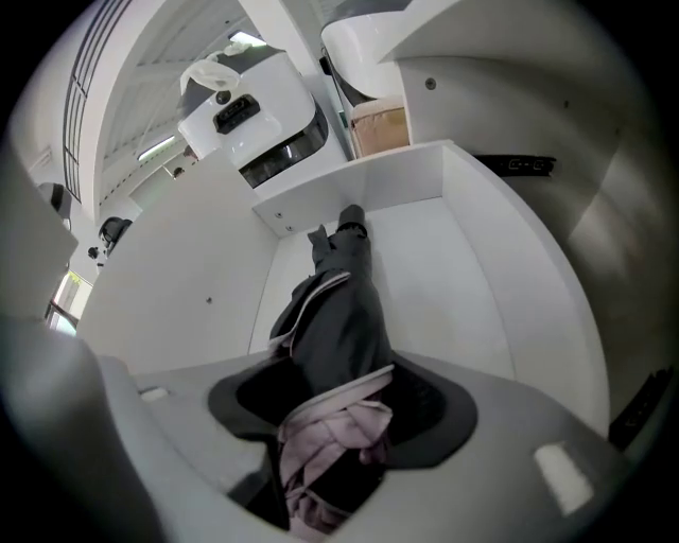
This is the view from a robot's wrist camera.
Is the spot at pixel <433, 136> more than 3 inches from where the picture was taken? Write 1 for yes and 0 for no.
1

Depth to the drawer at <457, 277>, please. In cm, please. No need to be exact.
15 centimeters

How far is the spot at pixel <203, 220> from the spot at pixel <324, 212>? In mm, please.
172 millimeters

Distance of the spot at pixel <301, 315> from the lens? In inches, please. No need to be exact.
3 inches

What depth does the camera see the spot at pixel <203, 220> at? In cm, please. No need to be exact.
16 centimeters

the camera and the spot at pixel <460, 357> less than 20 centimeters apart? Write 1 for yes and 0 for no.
1

